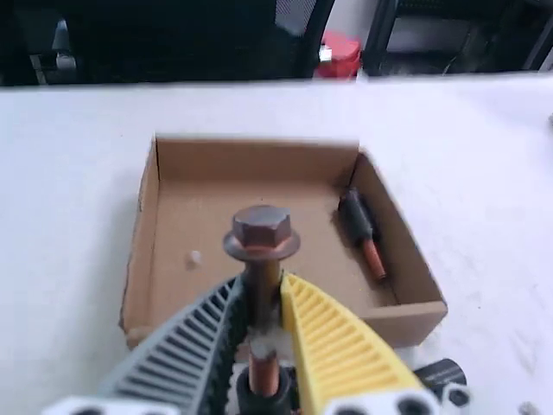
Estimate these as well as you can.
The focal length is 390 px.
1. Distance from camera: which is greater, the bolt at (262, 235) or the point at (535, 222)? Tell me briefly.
The farther one is the point at (535, 222).
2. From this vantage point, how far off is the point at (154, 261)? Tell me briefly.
10.0in from the camera.
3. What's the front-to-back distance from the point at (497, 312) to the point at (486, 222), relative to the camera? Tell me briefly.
Close to 2.5in.
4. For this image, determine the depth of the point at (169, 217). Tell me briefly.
I'd say 11.1in.
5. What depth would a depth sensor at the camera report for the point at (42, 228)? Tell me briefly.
Its depth is about 10.1in.
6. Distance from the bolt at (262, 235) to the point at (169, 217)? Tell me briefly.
~7.4in
